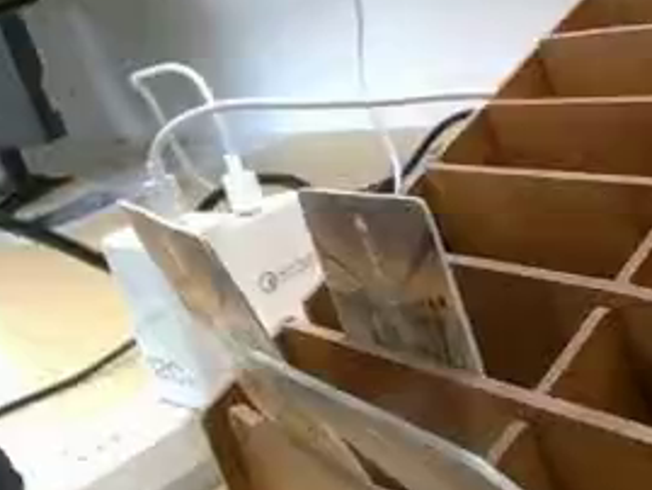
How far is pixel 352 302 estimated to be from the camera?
0.720 feet

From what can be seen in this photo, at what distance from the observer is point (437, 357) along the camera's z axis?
7.75 inches

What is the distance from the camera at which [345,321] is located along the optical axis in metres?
0.226

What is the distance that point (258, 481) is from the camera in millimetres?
245
